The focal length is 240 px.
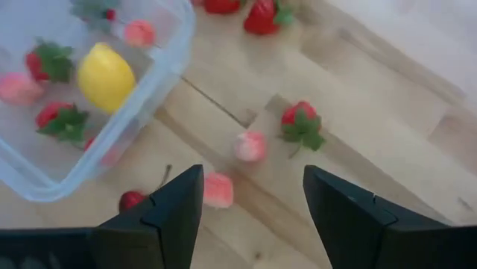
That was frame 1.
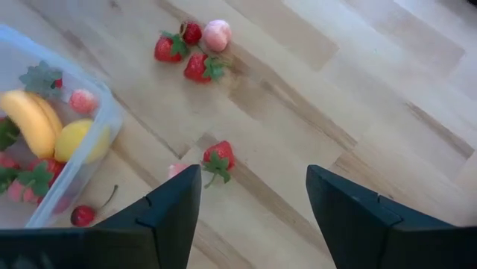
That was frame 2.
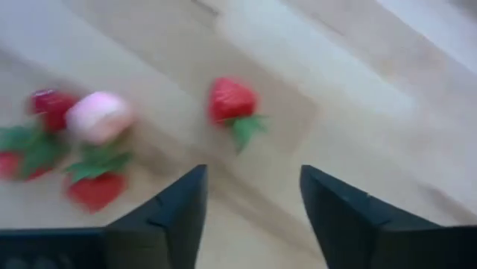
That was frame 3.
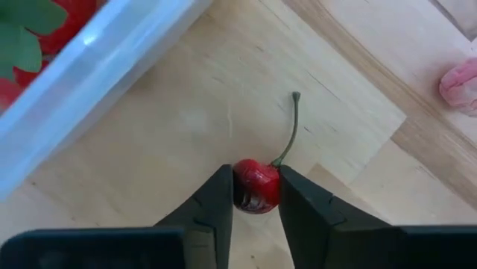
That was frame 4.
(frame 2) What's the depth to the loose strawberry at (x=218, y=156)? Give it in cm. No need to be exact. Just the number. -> 24
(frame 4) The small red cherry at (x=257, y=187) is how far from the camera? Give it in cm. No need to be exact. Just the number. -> 10
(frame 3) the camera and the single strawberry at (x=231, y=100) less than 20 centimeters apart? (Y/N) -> Y
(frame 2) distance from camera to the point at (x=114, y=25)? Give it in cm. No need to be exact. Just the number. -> 30
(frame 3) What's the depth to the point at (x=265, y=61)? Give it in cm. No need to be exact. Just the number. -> 17
